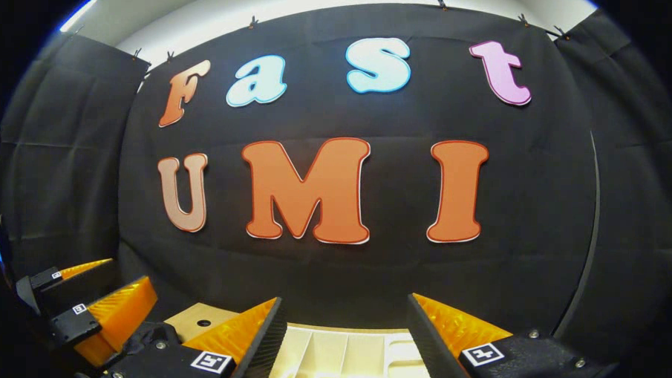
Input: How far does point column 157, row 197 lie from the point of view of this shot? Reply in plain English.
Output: Its depth is about 727 millimetres.
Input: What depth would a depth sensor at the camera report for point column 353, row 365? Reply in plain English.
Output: Estimated at 390 millimetres.
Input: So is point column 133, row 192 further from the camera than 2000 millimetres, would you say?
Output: Nope.
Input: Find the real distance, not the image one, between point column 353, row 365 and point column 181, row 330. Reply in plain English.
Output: They're about 609 millimetres apart.
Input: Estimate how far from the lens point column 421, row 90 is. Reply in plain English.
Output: It's roughly 534 millimetres from the lens.
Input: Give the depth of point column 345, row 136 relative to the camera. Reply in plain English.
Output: Close to 574 millimetres.
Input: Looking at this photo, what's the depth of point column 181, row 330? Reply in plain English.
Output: Point column 181, row 330 sits about 548 millimetres away.
